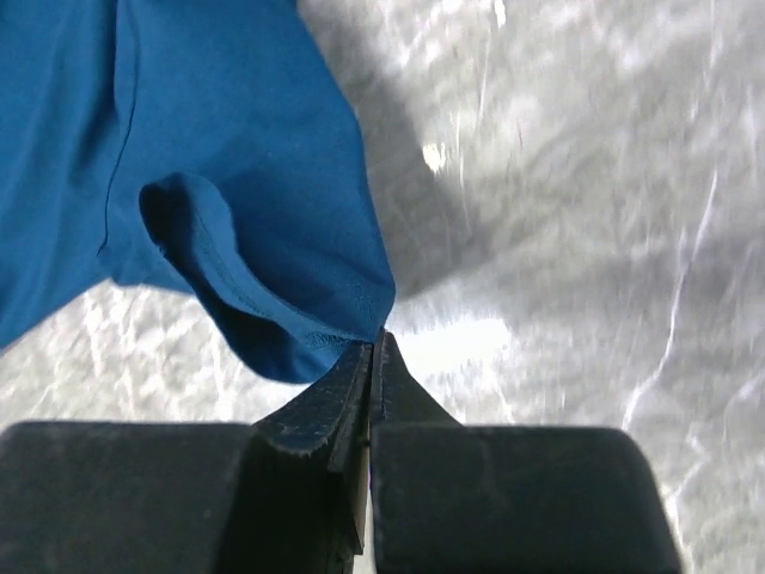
From the wrist camera view, how far is the blue cloth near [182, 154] from the fingertips?
16.6 cm.
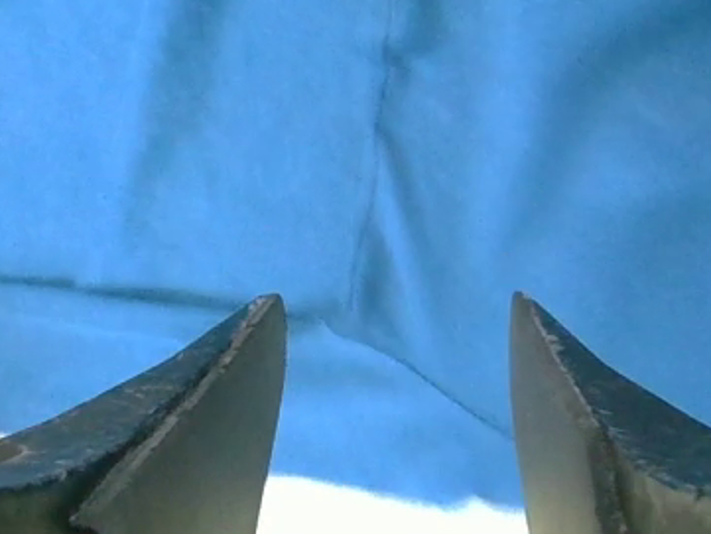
From the wrist camera view, how far is the blue cloth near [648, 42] from the fingertips?
11.6 cm.
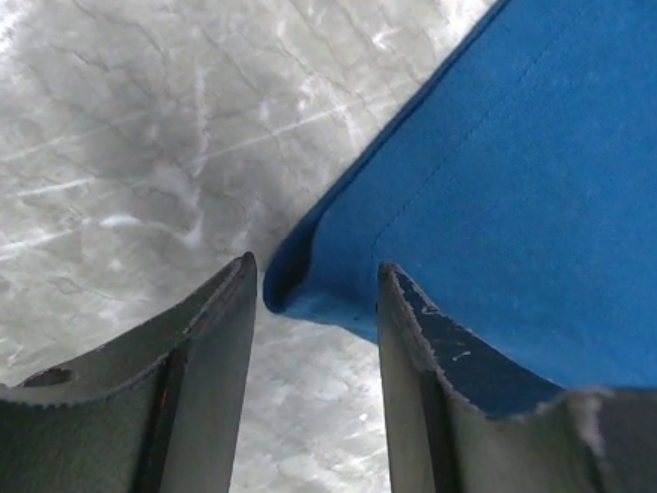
From the wrist camera view, how far is the blue cloth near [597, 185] from the fingertips?
10.5 cm.
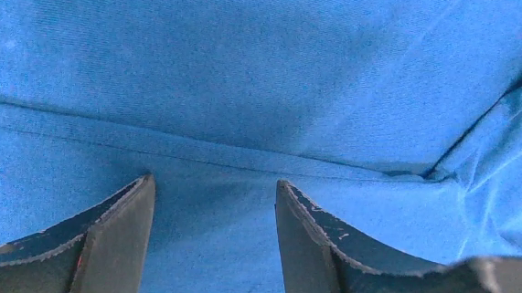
From the wrist camera view, how far is the blue cloth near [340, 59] from the fingertips?
8.3 cm.
